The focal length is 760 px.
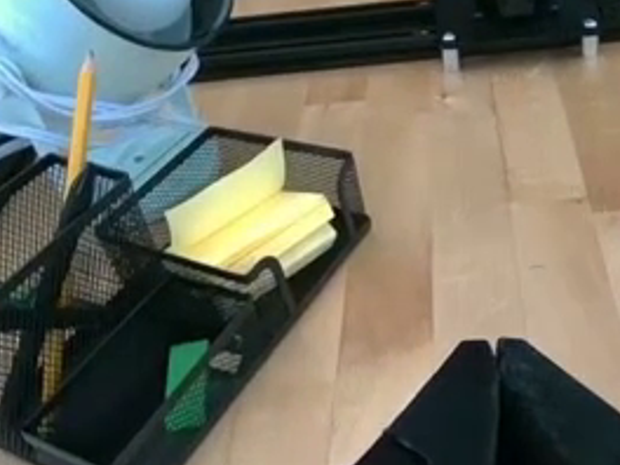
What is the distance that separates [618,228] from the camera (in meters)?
0.408

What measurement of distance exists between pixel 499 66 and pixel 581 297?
0.822ft

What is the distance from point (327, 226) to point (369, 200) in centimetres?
5.7

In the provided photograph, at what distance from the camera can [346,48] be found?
60.8 cm

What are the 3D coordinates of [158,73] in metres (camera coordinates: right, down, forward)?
(-0.082, -0.089, 0.443)

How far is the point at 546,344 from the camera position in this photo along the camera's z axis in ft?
1.175

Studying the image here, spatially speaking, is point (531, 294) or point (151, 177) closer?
point (531, 294)

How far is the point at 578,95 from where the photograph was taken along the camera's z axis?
519 mm

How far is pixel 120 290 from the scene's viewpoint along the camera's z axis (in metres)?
0.393

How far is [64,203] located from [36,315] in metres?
0.052

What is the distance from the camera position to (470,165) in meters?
0.480

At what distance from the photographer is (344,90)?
0.582m

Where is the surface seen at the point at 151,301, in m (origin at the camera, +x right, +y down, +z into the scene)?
(-0.077, 0.035, 0.396)

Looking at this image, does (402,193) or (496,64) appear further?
(496,64)

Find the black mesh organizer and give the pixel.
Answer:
(132, 362)

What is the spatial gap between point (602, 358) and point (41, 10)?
0.327m

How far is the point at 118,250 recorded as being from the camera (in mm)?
391

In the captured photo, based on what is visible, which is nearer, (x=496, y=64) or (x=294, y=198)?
(x=294, y=198)

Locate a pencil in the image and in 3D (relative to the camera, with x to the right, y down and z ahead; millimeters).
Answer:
(81, 120), at (-103, -51, 370)
